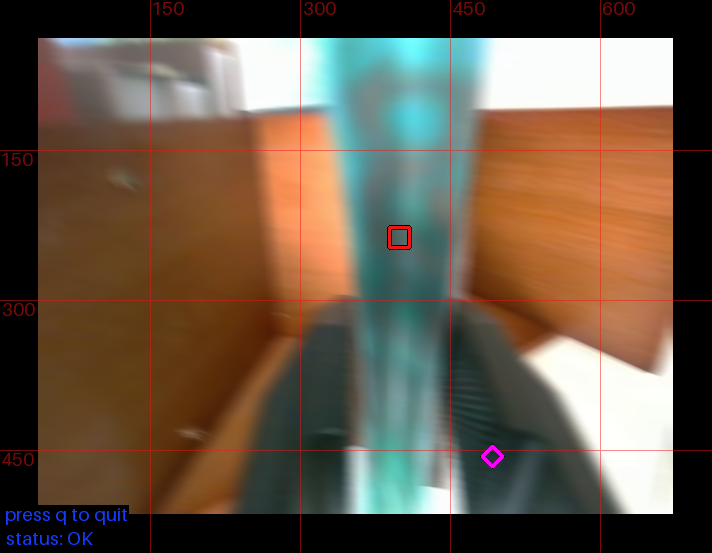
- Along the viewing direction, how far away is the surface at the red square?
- ~6.9 cm
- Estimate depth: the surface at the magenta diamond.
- ~6.3 cm
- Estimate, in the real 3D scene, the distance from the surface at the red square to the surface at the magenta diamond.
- ~4.0 cm
